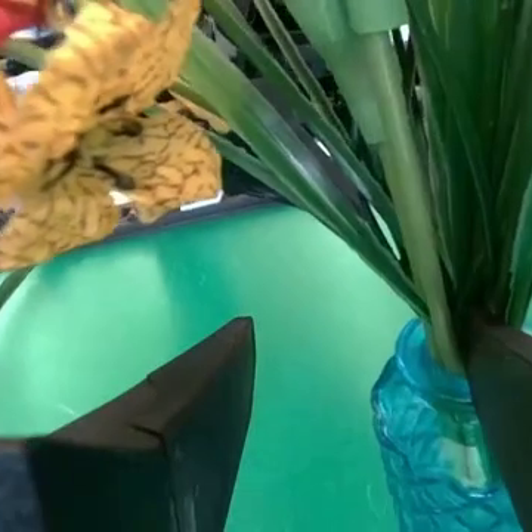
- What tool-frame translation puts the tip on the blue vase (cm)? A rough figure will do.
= right: 2, down: 4, back: 0
